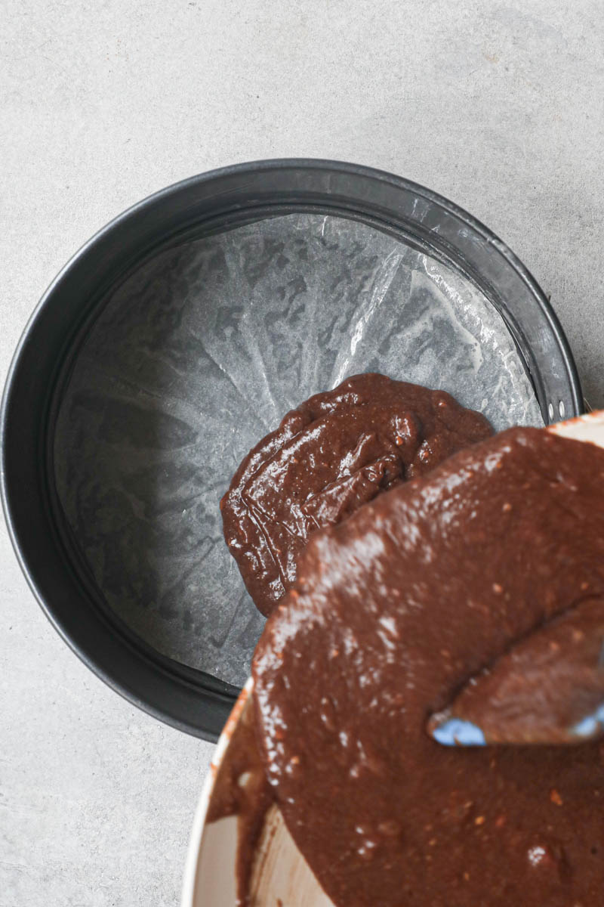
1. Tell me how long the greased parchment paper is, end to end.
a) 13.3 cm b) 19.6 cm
b) 19.6 cm
